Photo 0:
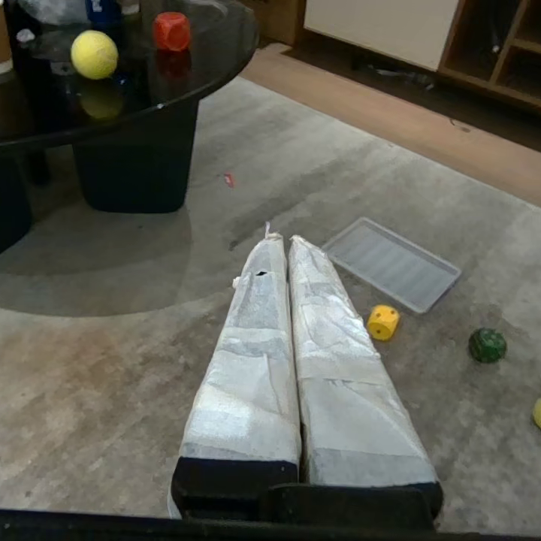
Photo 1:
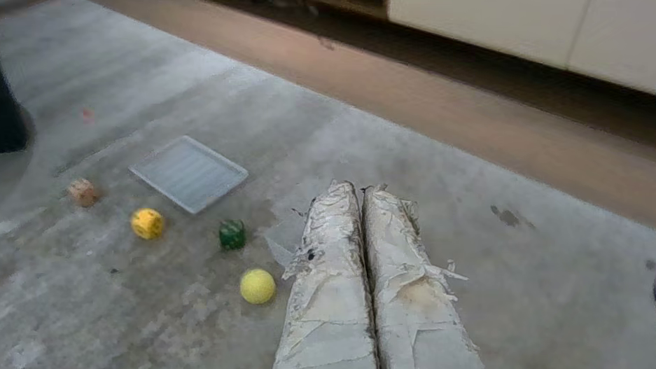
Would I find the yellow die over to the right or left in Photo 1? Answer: left
